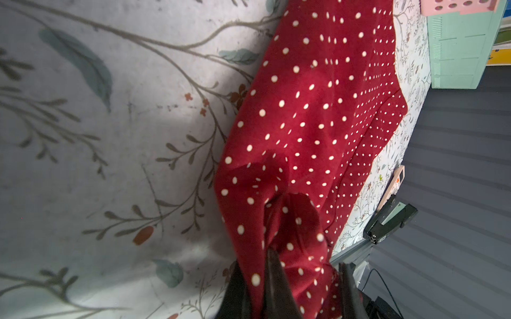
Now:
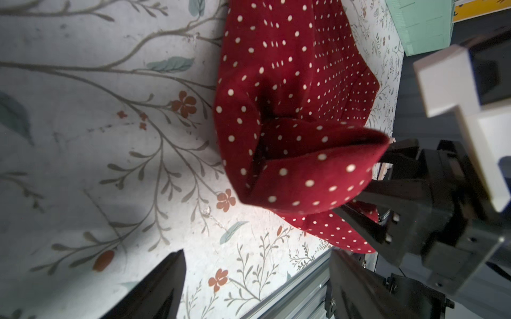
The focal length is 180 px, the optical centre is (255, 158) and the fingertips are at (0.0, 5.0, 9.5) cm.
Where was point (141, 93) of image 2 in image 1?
[209, 79]
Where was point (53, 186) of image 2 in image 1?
[118, 155]
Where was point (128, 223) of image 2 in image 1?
[171, 203]
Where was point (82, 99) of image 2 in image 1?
[159, 75]
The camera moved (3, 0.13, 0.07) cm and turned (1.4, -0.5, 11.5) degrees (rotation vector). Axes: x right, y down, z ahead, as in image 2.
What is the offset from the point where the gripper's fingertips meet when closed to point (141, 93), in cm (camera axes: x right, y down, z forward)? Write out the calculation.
Same point in image 1: (209, 79)
Lens distortion: small
Corrected for the turn = (209, 79) rotated by (-1.4, 0.5, -11.5) degrees = (197, 95)
Shift in x = 197 − 141 = 56 px
Pixels from centre = 197 − 255 = -58 px
Depth = (focal length × move right − pixels from centre × move ahead) / shift = (180 × 3 − (-58) × 0.07) / 56 = (540 − (-4.06)) / 56 = 544.06 / 56 = 9.7 cm
Right of the camera ≈ -6.1 cm
Down from the camera ≈ -3.3 cm
Offset = (right, down, depth) − fingertips = (-6.1, -3.3, 9.7) − (0.0, 5.0, 9.5) = (-6.1, -8.3, 0.2) cm
If I closed now, would that point be between the fingertips? no
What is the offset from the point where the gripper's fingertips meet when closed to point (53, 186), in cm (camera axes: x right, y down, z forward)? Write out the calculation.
Same point in image 1: (118, 155)
Lens distortion: small
Corrected for the turn = (118, 155) rotated by (-1.4, 0.5, -11.5) degrees = (123, 186)
Shift in x = 123 − 53 = 70 px
Pixels from centre = 123 − 255 = -132 px
Depth = (focal length × move right − pixels from centre × move ahead) / shift = (180 × 3 − (-132) × 0.07) / 70 = (540 − (-9.24)) / 70 = 549.24 / 70 = 7.8 cm
Right of the camera ≈ -8.9 cm
Down from the camera ≈ 1.1 cm
Offset = (right, down, depth) − fingertips = (-8.9, 1.1, 7.8) − (0.0, 5.0, 9.5) = (-8.9, -3.9, -1.7) cm
If I closed now, would that point be between the fingertips? no
